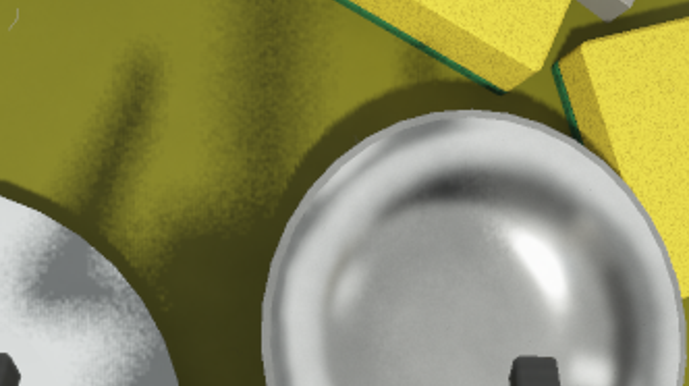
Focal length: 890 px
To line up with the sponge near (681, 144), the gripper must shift right.
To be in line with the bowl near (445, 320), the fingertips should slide 4.7 cm to the right.
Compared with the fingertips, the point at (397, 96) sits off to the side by 2.8 cm to the right.
